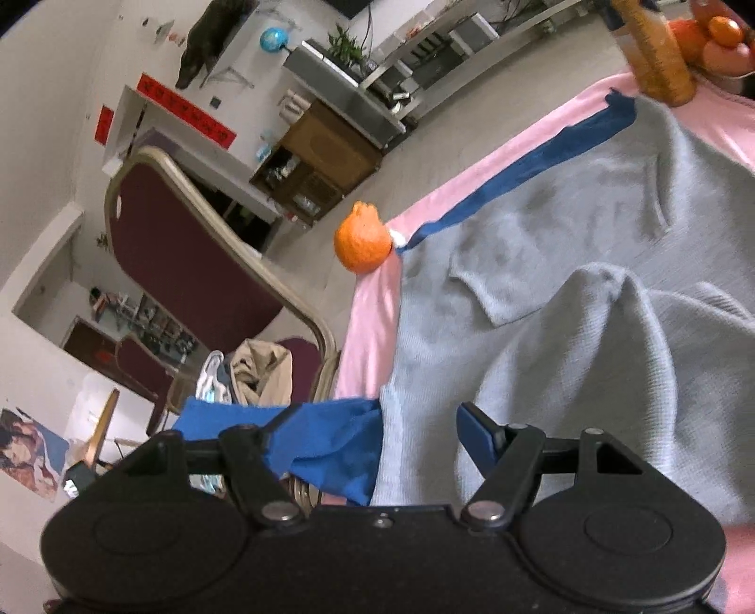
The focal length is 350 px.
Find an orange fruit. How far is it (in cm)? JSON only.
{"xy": [362, 243], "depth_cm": 53.2}
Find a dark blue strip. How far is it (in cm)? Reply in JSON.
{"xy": [519, 174], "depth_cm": 41.1}
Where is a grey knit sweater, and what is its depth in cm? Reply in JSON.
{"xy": [566, 302], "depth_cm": 23.1}
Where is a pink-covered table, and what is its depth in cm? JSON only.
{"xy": [368, 321], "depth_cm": 51.3}
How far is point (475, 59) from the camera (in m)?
1.661
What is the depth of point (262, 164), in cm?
218.0
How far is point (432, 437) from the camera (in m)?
0.308
